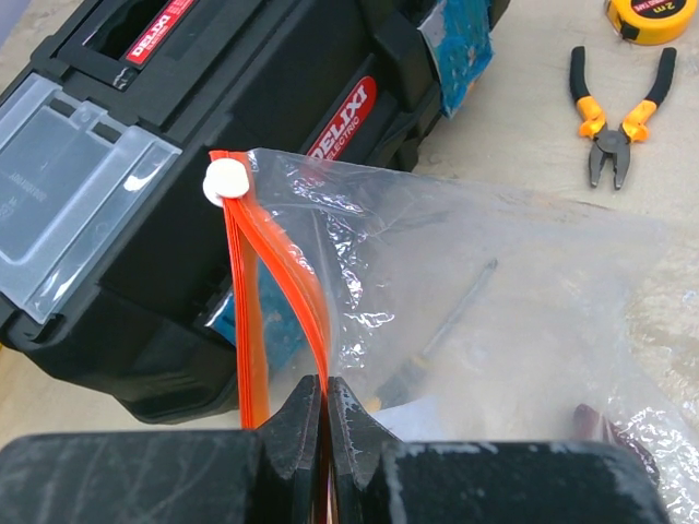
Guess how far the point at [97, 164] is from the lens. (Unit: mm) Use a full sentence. In camera coordinates, the point at [97, 164] has a depth of 234 mm.
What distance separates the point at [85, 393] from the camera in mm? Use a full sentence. Along the camera's viewing axis, the point at [85, 393] is 427 mm out.
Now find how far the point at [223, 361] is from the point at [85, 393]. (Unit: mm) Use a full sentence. As the crow flies, the point at [85, 393] to the point at [223, 361] is 247 mm.
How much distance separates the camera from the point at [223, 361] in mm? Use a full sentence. The point at [223, 361] is at a depth of 265 mm.
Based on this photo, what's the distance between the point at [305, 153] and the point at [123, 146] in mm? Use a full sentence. Measured point to point, the point at [305, 153] and the point at [123, 146] are 96 mm apart.
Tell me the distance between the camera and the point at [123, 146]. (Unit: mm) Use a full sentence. Relative to the camera, the point at [123, 146] sits at a depth of 233 mm.
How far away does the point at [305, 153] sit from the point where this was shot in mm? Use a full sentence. From the lens, the point at [305, 153] is about 273 mm away.
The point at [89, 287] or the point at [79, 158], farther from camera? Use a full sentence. Of the point at [89, 287] and the point at [79, 158], the more remote from the camera is the point at [79, 158].
